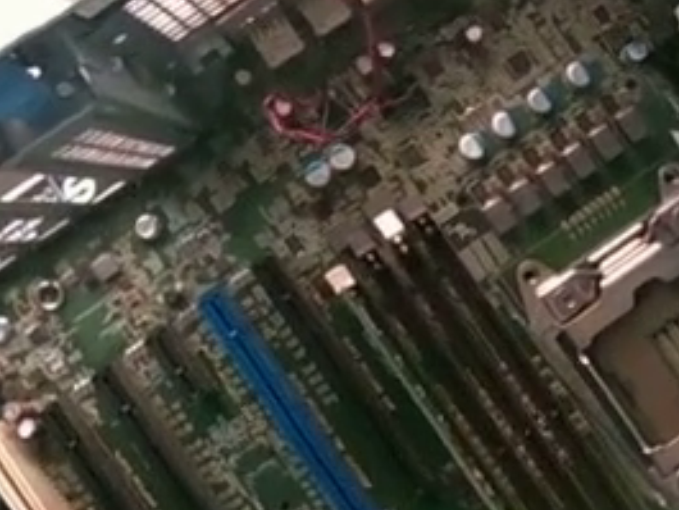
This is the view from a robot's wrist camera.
The spot at (439, 316) sits 32.5 centimeters from the camera.
The camera sees the spot at (531, 75) at a depth of 32.1 centimeters.
When the spot at (116, 465) and the spot at (239, 1) are compared by distance to the camera, the closer is the spot at (239, 1).
The distance from the camera to the spot at (167, 52) is 29.6 centimeters.
